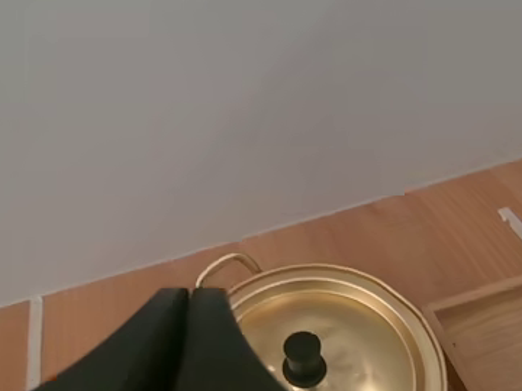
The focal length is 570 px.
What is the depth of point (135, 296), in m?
0.530
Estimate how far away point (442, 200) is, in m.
0.558
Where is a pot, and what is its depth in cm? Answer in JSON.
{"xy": [340, 339], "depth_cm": 37.5}
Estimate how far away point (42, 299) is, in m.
0.547
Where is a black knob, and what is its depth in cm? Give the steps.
Position in the image: (305, 367)
Edges: (304, 332), (304, 387)
Apparent size = 387 - 332 = 55 px
Real size ≈ 3.4 cm
Depth = focal length · real size / apparent size = 570 · 3.4 / 55 = 35.2 cm
